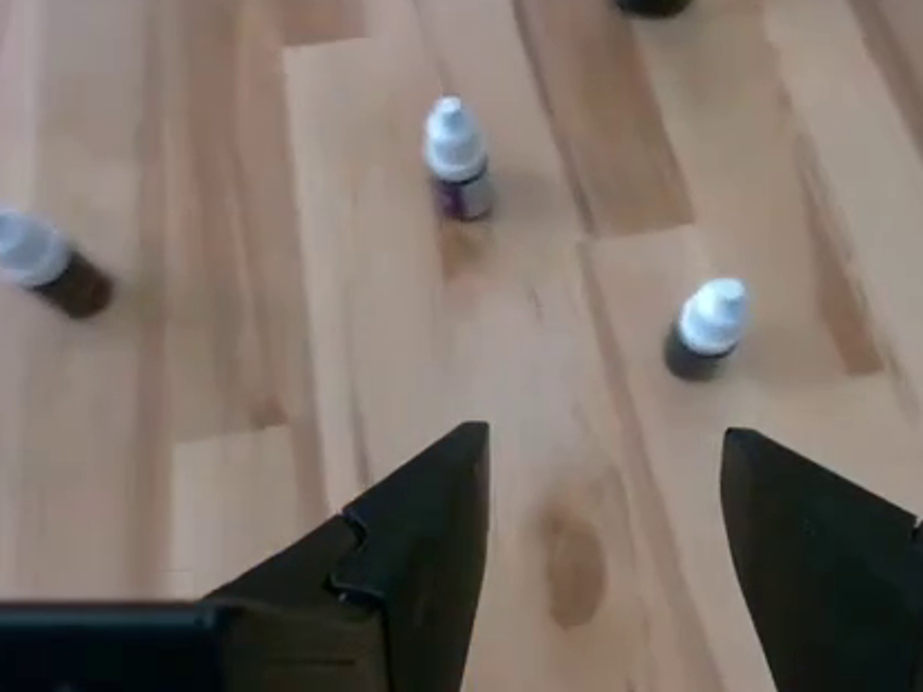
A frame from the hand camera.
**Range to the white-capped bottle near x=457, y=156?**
Around 21.3 cm

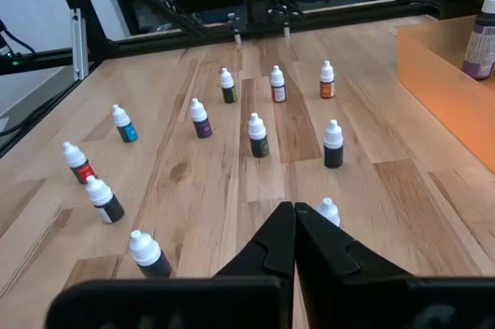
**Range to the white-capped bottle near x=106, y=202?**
Around 26.3 cm

